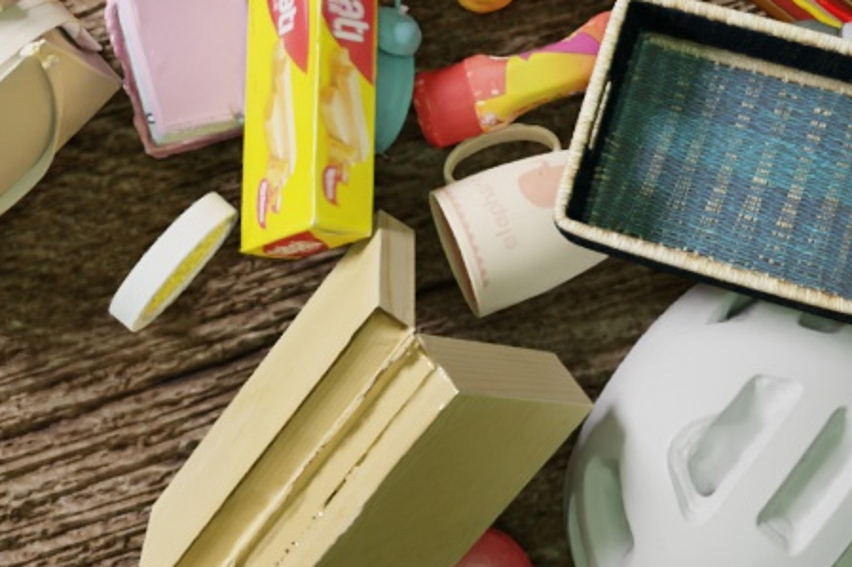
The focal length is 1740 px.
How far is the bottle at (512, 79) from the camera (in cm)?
105.1
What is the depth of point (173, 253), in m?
1.023
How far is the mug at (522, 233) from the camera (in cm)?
105.1
